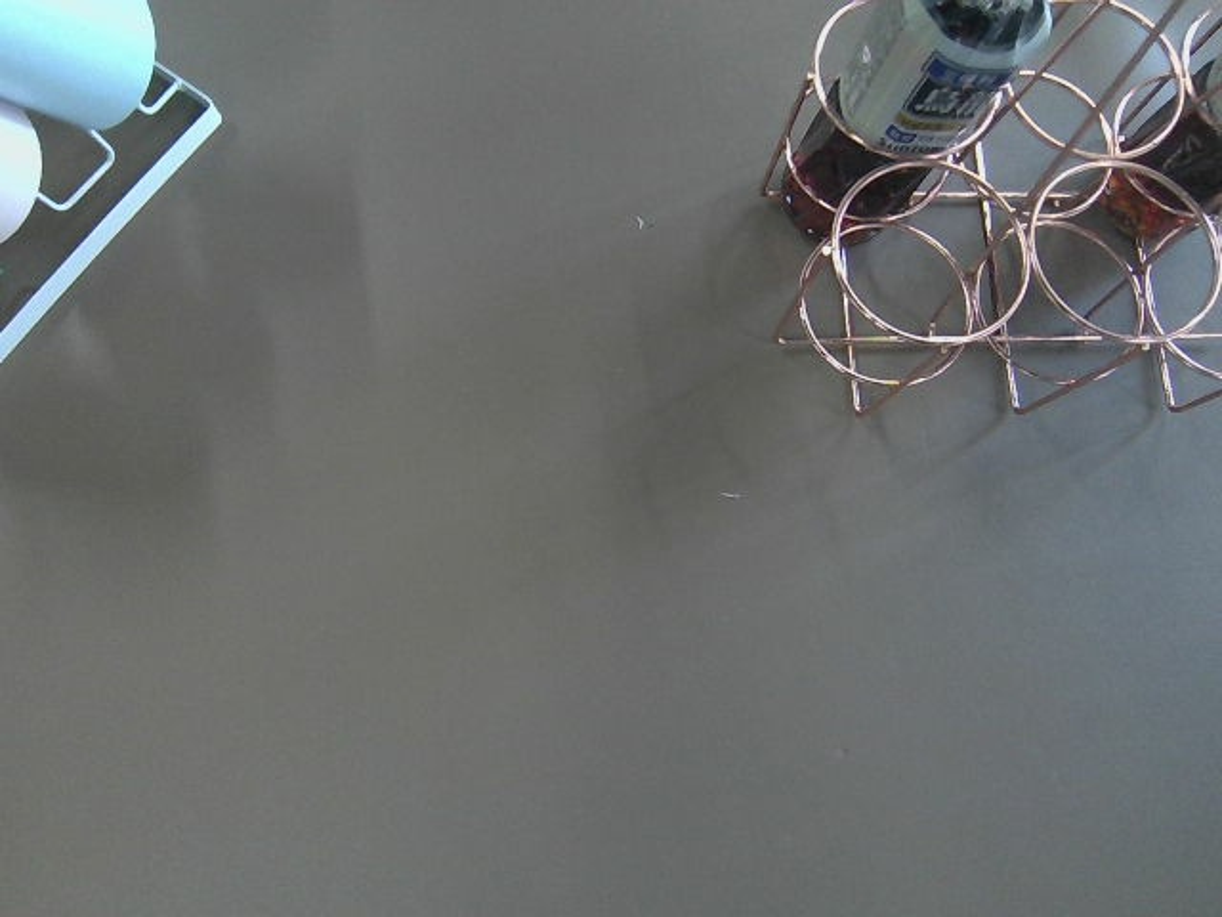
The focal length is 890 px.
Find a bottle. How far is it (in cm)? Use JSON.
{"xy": [930, 65], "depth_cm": 33.7}
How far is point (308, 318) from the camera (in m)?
0.481
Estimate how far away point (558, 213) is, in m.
0.501
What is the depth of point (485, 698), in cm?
44.2
